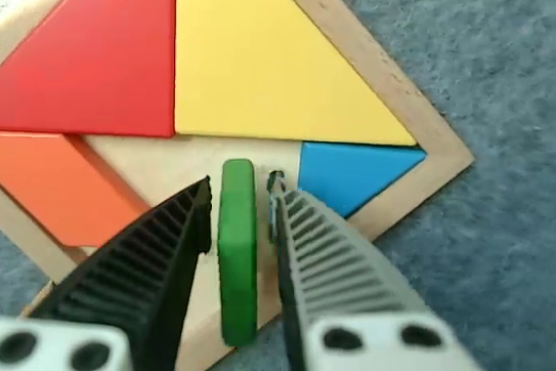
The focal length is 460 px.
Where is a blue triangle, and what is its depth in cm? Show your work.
Location: (356, 171)
Endpoints: (360, 207), (362, 145)
Apparent size = sqrt((362 - 360)^2 + (207 - 145)^2) = 62 px
True size: about 1.8 cm
Distance from the camera = focal length * true size / apparent size = 460 * 1.8 / 62 = 13.4 cm
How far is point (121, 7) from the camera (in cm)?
12.7
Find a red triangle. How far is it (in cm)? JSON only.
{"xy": [95, 52], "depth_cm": 13.0}
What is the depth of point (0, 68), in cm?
13.3
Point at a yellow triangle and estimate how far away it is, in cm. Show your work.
Location: (259, 52)
Endpoints: (174, 118), (300, 8)
Apparent size = sqrt((300 - 174)^2 + (118 - 8)^2) = 167 px
True size: about 4.6 cm
Distance from the camera = focal length * true size / apparent size = 460 * 4.6 / 167 = 12.7 cm
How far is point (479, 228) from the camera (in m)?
0.141
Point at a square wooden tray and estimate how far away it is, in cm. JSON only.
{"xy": [438, 156], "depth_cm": 13.0}
